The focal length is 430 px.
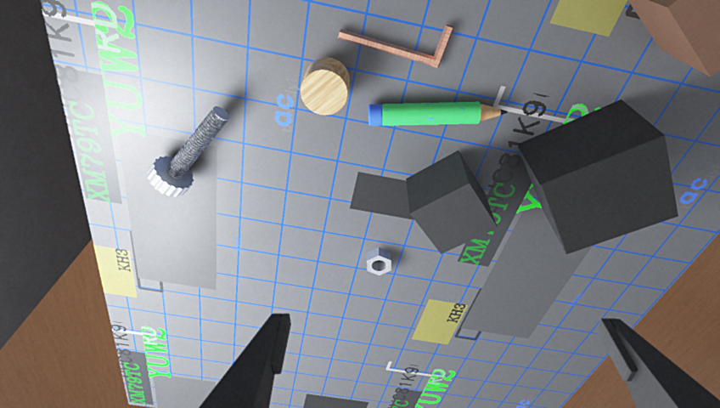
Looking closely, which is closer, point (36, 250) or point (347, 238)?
point (347, 238)

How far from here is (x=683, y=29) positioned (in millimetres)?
270

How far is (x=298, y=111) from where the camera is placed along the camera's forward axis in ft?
1.233

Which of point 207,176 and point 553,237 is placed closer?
point 207,176

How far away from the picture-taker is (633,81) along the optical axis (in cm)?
35.2

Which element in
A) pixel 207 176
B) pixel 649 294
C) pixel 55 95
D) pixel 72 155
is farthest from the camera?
pixel 72 155

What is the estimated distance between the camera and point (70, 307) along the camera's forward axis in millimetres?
1740

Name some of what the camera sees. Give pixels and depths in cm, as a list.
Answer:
- block [449,203]: 36.0 cm
- marker [430,113]: 35.5 cm
- bolt [175,170]: 38.5 cm
- hex key [402,50]: 33.7 cm
- nut [379,266]: 47.3 cm
- box [601,176]: 32.7 cm

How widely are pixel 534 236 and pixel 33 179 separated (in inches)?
30.70

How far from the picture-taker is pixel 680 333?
1731 millimetres

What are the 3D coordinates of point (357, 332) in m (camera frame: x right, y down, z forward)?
(-0.004, 0.166, 0.552)

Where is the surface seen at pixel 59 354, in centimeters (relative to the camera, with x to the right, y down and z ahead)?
(-136.1, 68.2, 193.5)

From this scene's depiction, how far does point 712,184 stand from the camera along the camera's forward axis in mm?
407

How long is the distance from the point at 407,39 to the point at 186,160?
216 mm

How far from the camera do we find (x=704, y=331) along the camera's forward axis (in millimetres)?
1721

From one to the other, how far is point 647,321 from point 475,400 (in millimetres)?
1443

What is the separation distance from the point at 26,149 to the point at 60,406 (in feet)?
7.016

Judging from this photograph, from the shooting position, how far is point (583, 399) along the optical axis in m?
2.031
